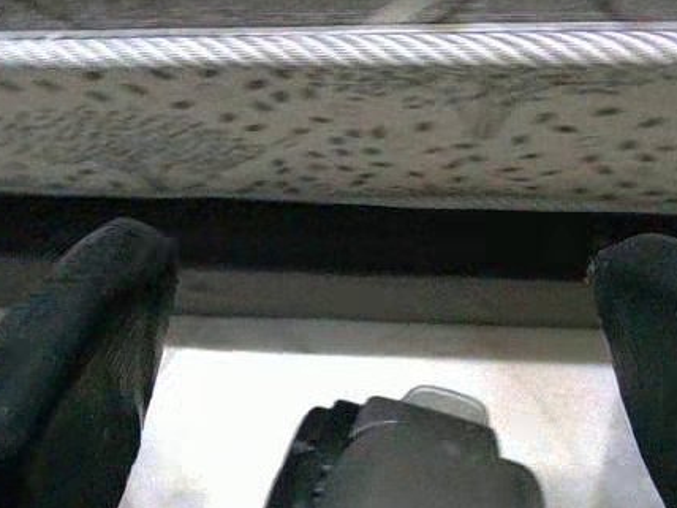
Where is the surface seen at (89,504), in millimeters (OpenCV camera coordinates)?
(-27, 27, 69)

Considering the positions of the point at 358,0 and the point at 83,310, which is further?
the point at 358,0

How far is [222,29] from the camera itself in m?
0.17

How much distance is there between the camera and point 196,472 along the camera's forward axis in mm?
526

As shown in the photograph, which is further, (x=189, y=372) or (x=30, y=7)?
(x=189, y=372)

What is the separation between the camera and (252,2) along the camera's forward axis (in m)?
0.17

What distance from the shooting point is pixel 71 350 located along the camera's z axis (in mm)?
63

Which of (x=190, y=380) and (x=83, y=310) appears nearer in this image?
(x=83, y=310)

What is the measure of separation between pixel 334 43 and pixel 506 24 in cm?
4.6

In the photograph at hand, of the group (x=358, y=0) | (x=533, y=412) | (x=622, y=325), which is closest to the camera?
(x=622, y=325)

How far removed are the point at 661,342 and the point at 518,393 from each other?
1.541 feet

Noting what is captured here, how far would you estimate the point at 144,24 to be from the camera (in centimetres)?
17.2

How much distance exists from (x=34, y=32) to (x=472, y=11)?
0.403 feet

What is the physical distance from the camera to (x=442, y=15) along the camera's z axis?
0.530ft

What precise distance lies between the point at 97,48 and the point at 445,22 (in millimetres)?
98

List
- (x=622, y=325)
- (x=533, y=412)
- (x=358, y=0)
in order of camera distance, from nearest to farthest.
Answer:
(x=622, y=325) → (x=358, y=0) → (x=533, y=412)

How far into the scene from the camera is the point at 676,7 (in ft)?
0.51

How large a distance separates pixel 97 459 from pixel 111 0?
0.14 meters

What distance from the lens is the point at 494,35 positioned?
16.4cm

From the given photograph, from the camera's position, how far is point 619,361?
0.09m

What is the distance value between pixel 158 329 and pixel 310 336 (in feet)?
1.50

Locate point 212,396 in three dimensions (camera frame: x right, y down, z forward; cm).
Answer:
(-10.7, 12.1, 53.9)

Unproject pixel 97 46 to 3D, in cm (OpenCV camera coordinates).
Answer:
(-6.9, -5.9, 17.7)
